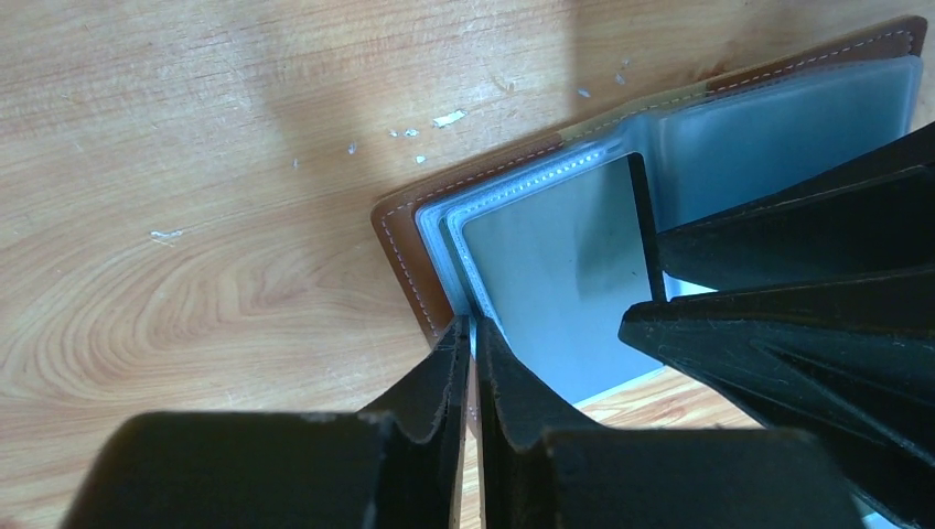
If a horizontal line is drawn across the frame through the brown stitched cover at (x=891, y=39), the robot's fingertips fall below it.
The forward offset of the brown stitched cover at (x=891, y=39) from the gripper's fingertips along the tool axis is 7 centimeters.
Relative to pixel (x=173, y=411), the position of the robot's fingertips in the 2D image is higher.
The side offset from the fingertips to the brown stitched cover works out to 13 centimeters to the right.
